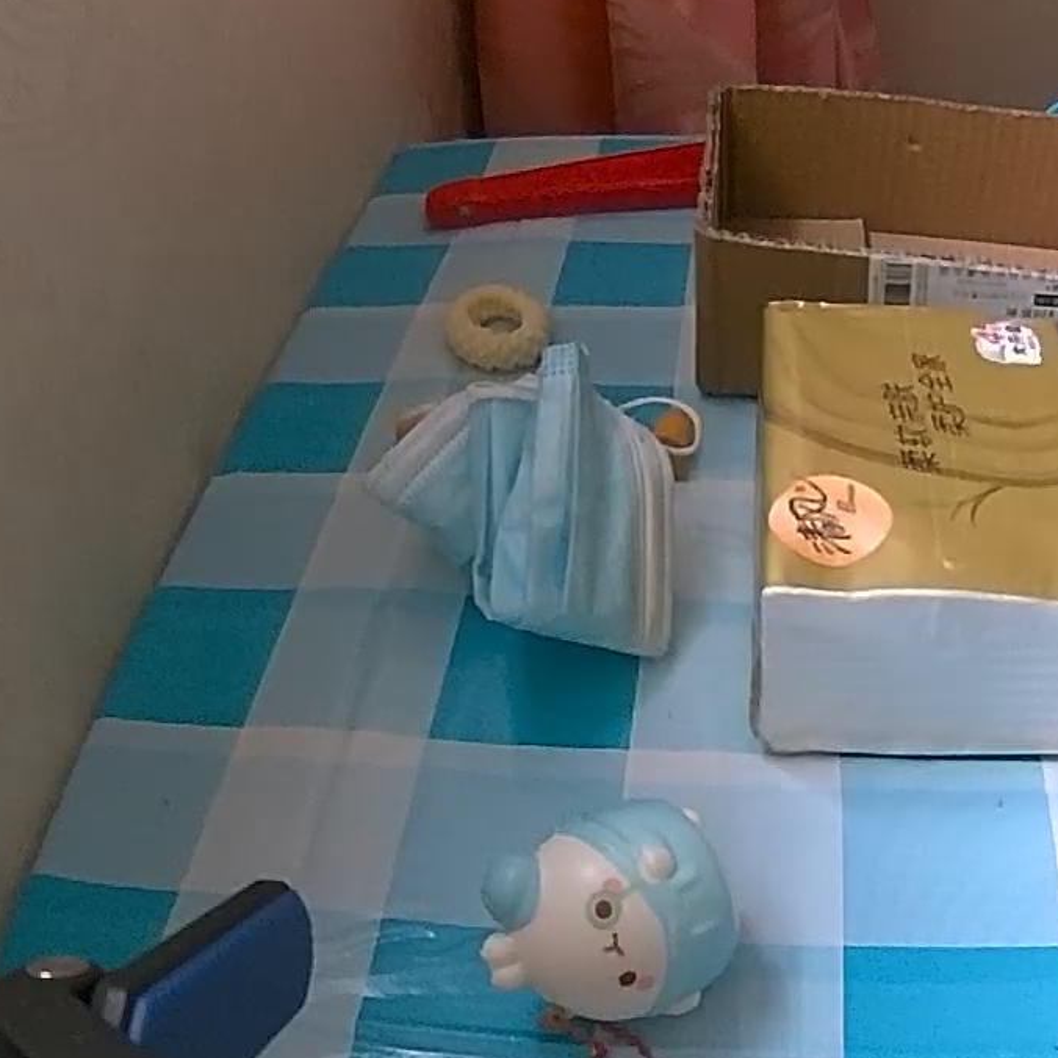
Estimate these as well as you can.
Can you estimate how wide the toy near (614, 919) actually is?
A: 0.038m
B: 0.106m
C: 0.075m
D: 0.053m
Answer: D
